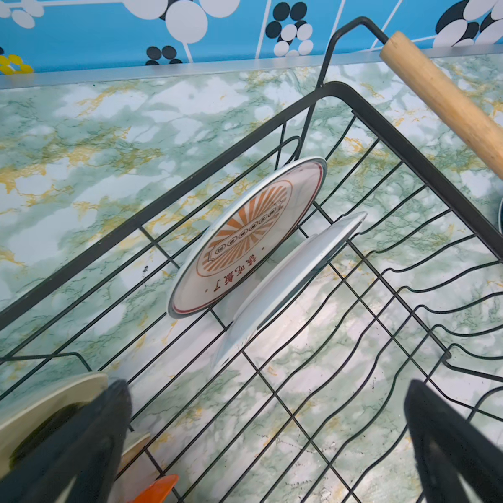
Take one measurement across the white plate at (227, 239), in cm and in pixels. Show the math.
Real size ≈ 16.1 cm
Edges: (167, 311), (322, 158)
Apparent size = √((322 - 167)² + (311 - 158)²) = 218 px
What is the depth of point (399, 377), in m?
0.32
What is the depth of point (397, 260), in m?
0.36
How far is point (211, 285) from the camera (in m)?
0.26
